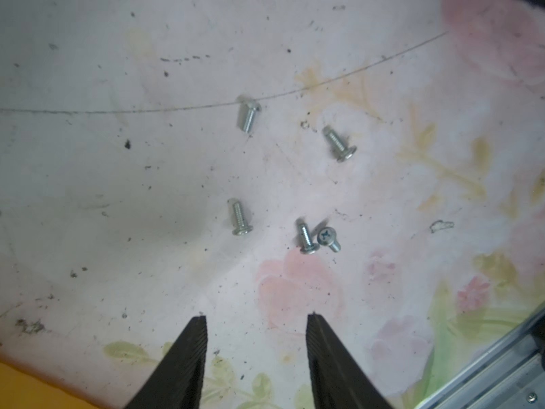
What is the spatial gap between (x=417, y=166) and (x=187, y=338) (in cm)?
14.6

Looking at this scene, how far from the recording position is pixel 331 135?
0.120m

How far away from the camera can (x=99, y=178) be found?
4.06 inches

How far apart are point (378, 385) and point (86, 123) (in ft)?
0.847

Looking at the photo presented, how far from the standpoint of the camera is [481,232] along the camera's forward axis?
0.553ft

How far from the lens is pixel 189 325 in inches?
3.34

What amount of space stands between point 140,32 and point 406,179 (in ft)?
0.504

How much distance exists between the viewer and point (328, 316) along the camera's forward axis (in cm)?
16.0

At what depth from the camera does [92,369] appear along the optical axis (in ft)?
0.431

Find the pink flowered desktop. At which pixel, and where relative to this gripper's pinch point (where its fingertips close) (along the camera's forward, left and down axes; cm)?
(75,158), offset (0.2, 8.4, -6.8)

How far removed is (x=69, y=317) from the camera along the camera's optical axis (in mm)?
119

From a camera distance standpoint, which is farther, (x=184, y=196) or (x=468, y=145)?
(x=468, y=145)

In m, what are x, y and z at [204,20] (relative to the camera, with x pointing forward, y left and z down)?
(0.095, 0.029, -0.074)

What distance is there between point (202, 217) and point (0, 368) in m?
0.128

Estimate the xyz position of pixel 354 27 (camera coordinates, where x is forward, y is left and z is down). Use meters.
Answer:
(0.111, -0.039, -0.079)

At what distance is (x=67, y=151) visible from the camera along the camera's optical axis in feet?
0.318

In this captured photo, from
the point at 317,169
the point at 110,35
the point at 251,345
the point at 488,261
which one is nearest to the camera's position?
the point at 110,35

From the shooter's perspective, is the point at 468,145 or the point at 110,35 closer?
the point at 110,35
